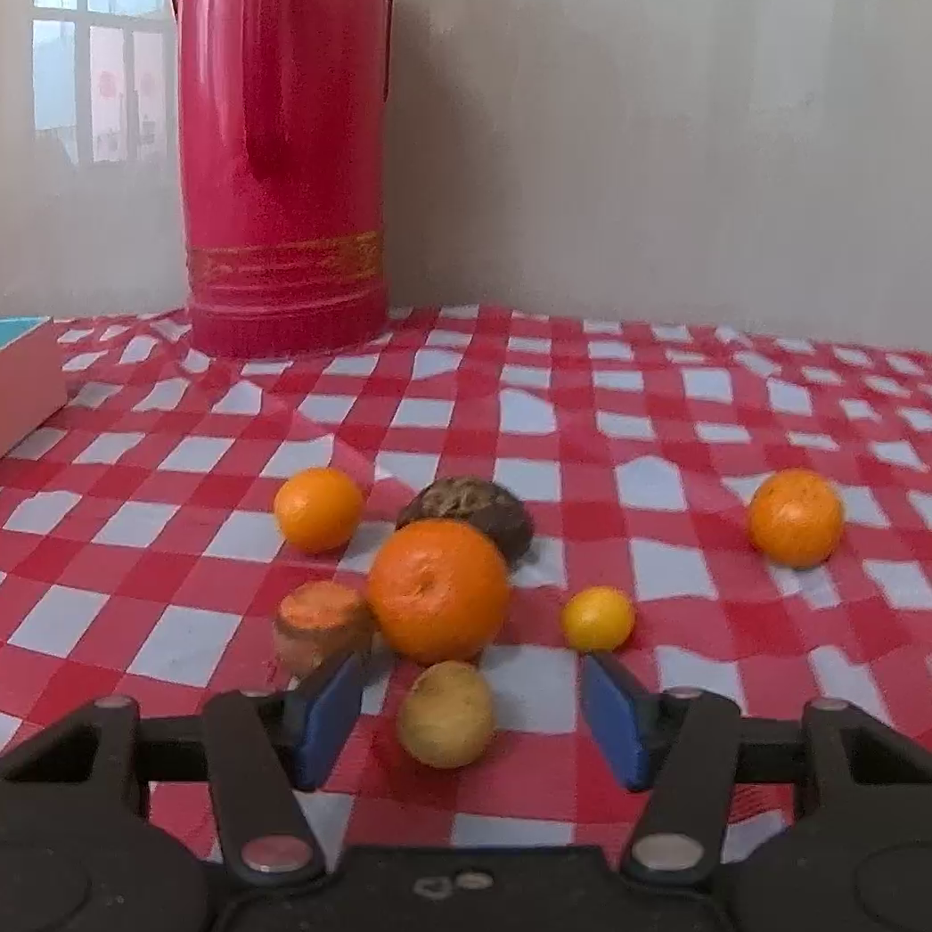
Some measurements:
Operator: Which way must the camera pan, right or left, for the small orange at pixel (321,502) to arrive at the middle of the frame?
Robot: left
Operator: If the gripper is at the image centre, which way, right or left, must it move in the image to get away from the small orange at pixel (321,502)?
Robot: right
